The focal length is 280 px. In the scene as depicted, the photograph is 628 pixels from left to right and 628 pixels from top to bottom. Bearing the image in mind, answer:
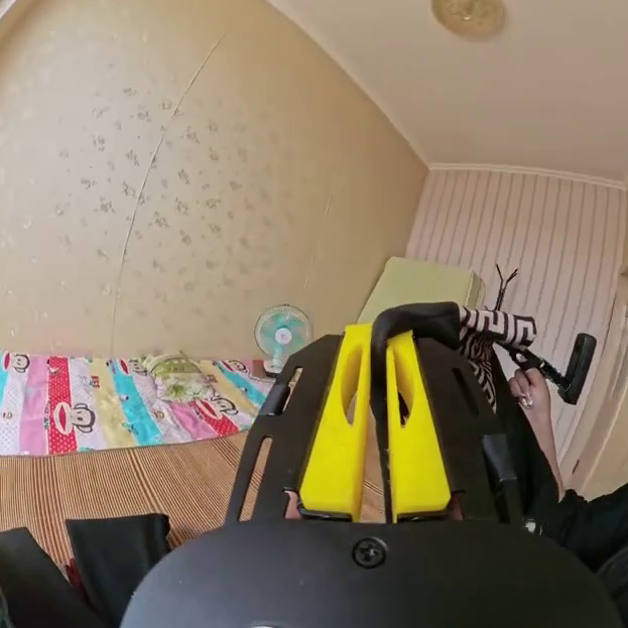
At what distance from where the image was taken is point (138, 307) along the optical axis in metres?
1.476

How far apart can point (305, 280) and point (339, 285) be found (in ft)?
1.214

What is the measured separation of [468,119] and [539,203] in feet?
3.542

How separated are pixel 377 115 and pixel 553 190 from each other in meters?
1.848

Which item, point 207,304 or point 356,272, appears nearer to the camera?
point 207,304

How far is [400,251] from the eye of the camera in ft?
9.432

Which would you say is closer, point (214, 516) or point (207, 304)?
point (214, 516)

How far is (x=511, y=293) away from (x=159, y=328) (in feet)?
9.087

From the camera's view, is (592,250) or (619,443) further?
(592,250)

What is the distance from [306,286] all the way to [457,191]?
194.1 centimetres

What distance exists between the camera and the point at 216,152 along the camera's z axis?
1.523m

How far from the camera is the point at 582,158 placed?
1.568 meters

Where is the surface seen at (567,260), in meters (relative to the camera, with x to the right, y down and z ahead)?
(2.233, -0.535, 1.863)

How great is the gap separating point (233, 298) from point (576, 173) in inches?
128.78

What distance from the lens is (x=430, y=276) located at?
7.938ft

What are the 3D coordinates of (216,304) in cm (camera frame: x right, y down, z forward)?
(-62.5, -6.0, 179.6)

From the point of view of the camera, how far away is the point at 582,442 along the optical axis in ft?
5.066

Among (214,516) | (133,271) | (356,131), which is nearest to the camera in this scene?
(214,516)

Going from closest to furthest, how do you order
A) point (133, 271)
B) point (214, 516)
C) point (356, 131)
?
point (214, 516) < point (133, 271) < point (356, 131)

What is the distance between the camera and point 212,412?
1254mm

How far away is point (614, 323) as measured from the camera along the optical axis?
1.514m

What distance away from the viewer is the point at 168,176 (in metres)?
1.402

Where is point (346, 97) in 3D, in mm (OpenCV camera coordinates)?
(157, -1733, 1916)
